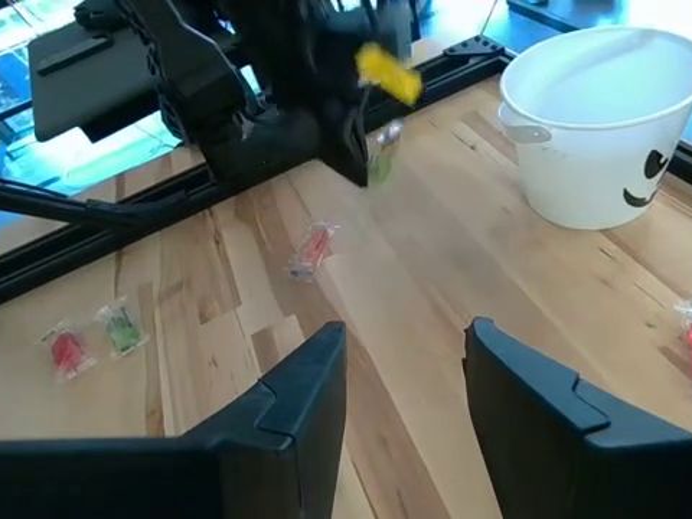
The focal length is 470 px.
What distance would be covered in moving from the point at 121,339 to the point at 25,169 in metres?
3.020

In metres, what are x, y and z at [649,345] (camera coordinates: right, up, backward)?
(0.211, -0.060, -0.315)

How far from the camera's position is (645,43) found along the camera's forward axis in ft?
1.213

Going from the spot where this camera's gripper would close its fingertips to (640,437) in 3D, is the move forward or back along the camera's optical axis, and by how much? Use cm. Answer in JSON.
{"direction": "back", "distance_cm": 5.3}

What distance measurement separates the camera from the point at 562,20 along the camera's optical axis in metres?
2.503

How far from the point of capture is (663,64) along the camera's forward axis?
14.28 inches

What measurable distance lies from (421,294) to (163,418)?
0.238 m

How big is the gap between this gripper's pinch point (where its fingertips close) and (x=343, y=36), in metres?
0.256

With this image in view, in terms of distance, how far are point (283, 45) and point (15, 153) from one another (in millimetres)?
3447

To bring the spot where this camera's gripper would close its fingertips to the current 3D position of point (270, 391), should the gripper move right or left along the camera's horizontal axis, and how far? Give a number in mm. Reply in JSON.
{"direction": "left", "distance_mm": 27}

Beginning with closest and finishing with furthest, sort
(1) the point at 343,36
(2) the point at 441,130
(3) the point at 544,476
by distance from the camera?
(3) the point at 544,476 < (1) the point at 343,36 < (2) the point at 441,130

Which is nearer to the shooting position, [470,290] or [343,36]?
[343,36]

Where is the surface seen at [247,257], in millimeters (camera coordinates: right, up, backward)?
(-104, 2, -499)

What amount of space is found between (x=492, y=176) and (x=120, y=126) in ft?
2.045

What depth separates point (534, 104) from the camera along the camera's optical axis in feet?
1.350

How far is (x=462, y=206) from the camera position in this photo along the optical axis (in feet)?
1.504

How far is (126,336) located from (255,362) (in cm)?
15.5

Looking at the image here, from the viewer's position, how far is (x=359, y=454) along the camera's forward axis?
1.061 ft

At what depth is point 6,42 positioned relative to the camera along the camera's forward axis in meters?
2.617

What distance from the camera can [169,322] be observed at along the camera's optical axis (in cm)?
46.6

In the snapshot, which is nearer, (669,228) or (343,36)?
(343,36)

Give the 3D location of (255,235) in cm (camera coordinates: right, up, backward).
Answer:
(-9.8, 2.6, -51.9)

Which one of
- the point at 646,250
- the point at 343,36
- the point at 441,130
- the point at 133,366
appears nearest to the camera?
the point at 343,36

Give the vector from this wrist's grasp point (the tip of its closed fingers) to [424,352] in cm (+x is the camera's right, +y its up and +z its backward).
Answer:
(4.6, -5.4, -25.4)

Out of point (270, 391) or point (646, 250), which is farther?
point (646, 250)

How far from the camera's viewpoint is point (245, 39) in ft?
1.025
